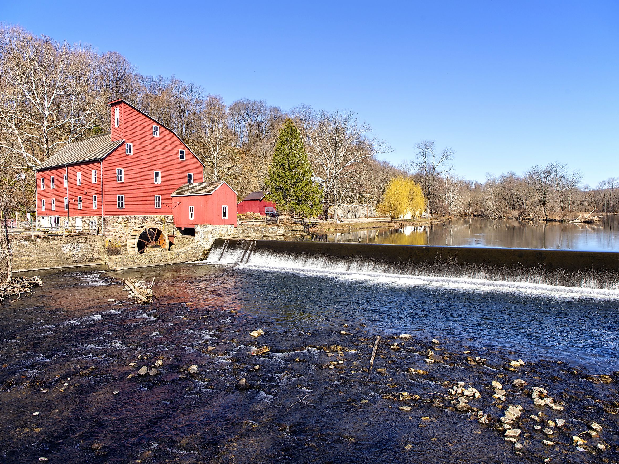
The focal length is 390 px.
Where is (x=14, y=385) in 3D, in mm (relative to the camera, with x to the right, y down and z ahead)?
(-6651, 3468, 8679)

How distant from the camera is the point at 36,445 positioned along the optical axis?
6.59 m

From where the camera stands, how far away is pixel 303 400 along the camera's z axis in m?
7.87

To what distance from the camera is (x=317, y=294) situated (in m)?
16.8

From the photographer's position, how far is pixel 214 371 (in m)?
9.20

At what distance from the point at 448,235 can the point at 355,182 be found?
26.3m

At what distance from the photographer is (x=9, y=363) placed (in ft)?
32.3

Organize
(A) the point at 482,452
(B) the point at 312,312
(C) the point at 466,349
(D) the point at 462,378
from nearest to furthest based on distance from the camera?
(A) the point at 482,452 < (D) the point at 462,378 < (C) the point at 466,349 < (B) the point at 312,312

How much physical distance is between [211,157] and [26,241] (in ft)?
119

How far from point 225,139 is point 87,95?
2003cm

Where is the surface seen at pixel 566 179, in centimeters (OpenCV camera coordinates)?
(5313, -1095, 7988)

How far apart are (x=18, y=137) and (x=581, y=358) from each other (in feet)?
143

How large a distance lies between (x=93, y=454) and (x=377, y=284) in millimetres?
13925

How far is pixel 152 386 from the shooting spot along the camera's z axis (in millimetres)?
8554

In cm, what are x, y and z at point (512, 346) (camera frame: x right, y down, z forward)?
(556, 312, 1056)

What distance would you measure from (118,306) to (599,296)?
1886cm

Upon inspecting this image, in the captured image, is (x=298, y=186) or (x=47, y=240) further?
(x=298, y=186)

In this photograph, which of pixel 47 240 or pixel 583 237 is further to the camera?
pixel 583 237

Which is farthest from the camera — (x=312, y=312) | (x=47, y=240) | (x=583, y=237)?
(x=583, y=237)

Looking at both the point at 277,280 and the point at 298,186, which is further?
the point at 298,186

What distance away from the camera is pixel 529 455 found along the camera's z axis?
6028 mm

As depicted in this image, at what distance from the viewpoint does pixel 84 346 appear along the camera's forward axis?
1098cm

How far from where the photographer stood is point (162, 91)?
70.8m
